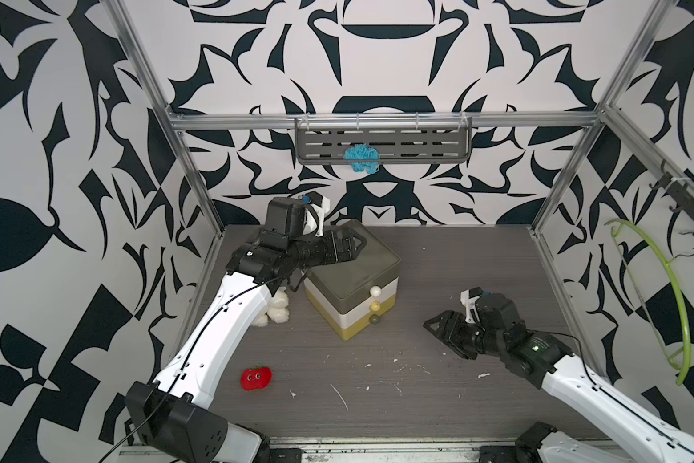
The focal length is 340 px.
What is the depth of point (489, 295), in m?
0.63
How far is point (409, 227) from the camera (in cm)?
122.6
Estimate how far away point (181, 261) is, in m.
0.99
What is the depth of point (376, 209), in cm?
122.1
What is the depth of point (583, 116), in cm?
94.8
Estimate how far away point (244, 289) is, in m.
0.48
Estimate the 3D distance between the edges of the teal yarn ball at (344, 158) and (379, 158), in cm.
9.7
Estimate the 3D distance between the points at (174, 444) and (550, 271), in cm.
117.1
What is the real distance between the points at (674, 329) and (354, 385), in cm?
69.0
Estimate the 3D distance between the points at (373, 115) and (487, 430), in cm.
86.5
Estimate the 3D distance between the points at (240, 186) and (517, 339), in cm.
95.1
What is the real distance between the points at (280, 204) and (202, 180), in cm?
71.5
